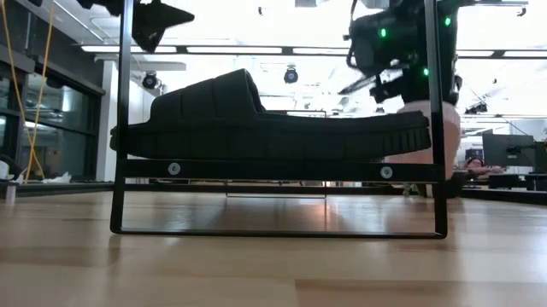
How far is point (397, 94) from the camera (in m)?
0.421
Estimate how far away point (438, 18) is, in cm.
34.2
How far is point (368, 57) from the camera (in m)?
0.353
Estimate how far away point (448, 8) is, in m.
0.341
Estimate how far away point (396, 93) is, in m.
0.421
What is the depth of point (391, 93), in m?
0.412
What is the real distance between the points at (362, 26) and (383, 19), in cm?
3.0
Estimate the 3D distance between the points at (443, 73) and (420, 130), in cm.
8.8
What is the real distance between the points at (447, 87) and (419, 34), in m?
0.084
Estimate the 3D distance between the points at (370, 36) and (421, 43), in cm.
8.0
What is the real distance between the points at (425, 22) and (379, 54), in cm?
7.3
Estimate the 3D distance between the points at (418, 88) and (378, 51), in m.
0.099
